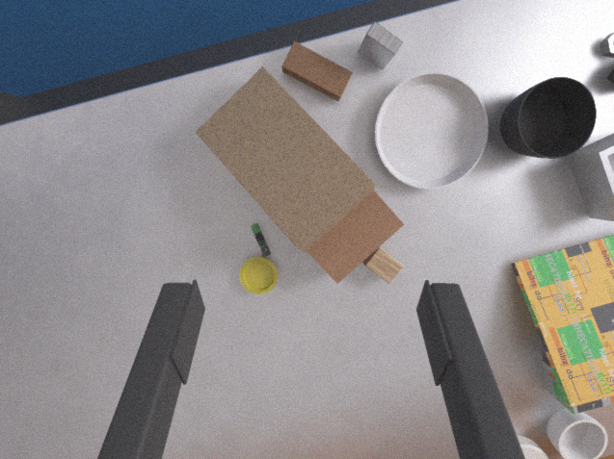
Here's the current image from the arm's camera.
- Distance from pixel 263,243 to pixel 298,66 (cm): 21.9 centimeters
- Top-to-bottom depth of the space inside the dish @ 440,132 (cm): 1.8 centimeters
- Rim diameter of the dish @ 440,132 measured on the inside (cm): 13.5 centimeters
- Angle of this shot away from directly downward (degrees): 8 deg
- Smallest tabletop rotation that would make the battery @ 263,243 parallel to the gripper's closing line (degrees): 67 deg
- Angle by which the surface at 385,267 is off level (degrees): 0 deg
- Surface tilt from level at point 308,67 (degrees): 0 deg
